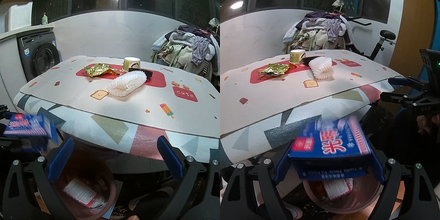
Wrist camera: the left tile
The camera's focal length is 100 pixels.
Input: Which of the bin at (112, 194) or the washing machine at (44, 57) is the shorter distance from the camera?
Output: The bin
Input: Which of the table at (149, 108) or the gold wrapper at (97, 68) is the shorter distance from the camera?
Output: The table
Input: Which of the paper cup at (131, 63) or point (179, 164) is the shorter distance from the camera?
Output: Point (179, 164)
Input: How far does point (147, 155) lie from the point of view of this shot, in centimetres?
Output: About 16.7 cm
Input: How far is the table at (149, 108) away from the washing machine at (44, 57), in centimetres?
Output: About 138.9 cm
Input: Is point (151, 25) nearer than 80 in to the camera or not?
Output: Yes
